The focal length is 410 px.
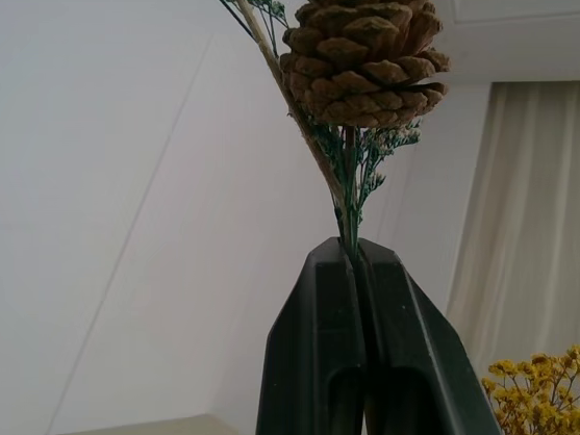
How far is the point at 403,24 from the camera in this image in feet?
0.296

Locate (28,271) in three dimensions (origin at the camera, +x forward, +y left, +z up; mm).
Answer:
(546, 343, -71)

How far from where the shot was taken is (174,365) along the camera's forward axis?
2.645ft

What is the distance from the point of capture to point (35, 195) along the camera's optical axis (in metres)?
0.542

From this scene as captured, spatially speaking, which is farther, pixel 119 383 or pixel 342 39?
pixel 119 383

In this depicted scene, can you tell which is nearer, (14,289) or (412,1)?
(412,1)

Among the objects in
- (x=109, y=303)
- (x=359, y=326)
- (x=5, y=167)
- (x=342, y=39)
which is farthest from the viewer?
(x=109, y=303)

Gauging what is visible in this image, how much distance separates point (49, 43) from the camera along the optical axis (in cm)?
53.1

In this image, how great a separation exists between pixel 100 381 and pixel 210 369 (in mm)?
284

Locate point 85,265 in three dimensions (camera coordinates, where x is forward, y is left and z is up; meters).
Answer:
(0.617, 0.302, -0.072)

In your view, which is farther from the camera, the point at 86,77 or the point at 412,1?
the point at 86,77

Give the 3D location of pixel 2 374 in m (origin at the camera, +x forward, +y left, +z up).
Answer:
(0.534, 0.369, -0.202)

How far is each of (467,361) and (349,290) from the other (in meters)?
0.022

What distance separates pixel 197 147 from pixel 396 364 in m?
0.760

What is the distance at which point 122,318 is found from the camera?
68.4 centimetres

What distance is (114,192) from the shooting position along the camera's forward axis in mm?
642

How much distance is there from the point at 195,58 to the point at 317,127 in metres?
0.716

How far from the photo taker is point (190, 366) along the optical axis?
84.6 cm

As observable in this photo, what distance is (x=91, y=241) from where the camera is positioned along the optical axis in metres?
0.618

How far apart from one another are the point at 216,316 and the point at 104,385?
272 mm

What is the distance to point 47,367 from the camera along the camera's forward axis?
1.915 ft

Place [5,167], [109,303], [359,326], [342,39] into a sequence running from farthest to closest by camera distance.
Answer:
1. [109,303]
2. [5,167]
3. [342,39]
4. [359,326]

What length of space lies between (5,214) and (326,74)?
55.2 cm
